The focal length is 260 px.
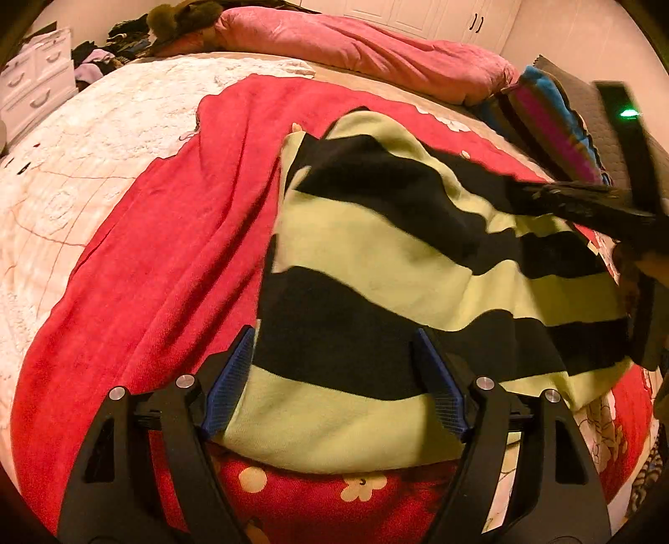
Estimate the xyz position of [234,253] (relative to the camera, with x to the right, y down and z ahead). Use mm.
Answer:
(-59, -8, 144)

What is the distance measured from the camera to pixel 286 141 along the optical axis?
183 mm

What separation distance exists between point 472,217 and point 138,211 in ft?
0.773

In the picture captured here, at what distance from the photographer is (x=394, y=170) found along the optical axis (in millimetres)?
122

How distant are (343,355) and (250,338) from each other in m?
0.038

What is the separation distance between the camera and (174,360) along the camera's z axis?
0.095m

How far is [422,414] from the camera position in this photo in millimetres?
87

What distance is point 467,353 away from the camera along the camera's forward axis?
112 mm

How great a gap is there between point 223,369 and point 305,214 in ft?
0.246

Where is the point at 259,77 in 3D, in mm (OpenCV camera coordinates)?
(-117, -293, 308)

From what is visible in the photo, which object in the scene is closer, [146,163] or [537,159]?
[146,163]

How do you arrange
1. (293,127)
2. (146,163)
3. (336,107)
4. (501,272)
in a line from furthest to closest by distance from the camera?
(336,107), (293,127), (146,163), (501,272)

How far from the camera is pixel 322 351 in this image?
0.309 feet

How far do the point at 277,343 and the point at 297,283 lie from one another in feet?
0.082

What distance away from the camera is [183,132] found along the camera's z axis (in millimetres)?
217

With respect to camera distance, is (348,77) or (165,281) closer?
(165,281)

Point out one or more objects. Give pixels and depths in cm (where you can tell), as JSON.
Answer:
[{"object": "red blanket", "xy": [167, 251], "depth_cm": 13.0}, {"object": "striped cushion", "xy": [556, 126]}]

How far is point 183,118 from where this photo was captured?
23.7 cm
